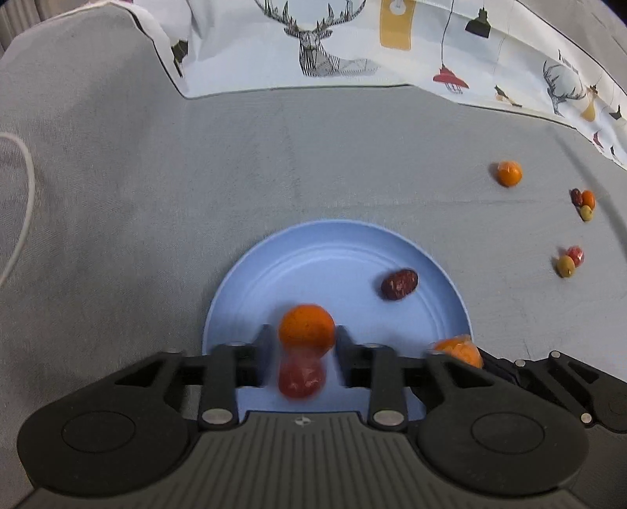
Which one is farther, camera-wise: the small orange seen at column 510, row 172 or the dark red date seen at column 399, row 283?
small orange
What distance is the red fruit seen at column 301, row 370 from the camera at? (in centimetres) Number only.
13.9
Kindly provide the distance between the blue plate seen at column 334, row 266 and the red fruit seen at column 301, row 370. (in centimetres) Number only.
10.7
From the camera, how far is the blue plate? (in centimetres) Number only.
23.0
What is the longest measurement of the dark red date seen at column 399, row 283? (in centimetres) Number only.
3.3
